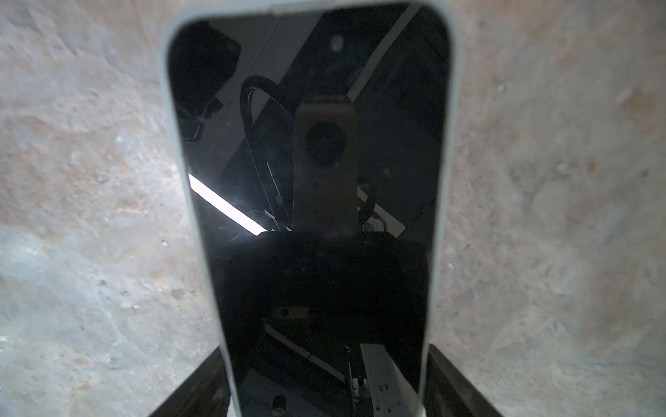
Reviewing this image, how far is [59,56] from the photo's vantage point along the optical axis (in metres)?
0.067

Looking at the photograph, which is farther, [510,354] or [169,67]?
[510,354]

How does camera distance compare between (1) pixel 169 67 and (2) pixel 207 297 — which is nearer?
(1) pixel 169 67

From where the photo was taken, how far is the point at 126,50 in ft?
0.217

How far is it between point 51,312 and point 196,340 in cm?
5.8

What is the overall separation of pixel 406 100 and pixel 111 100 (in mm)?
88

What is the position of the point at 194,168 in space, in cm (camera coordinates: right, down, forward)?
(-4.1, -1.7, 7.5)

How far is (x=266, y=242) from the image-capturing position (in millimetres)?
80

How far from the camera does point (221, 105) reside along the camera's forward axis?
7.0 centimetres

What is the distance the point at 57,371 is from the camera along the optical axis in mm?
100

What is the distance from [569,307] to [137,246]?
0.162m

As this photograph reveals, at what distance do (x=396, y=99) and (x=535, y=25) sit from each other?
0.040 m

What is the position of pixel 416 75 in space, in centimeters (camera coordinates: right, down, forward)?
(2.8, -4.1, 6.7)

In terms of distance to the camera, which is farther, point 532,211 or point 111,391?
point 111,391

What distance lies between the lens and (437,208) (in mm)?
78

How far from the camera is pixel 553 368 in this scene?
0.097 metres

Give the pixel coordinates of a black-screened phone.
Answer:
(309, 216)

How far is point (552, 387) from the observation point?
3.95 inches
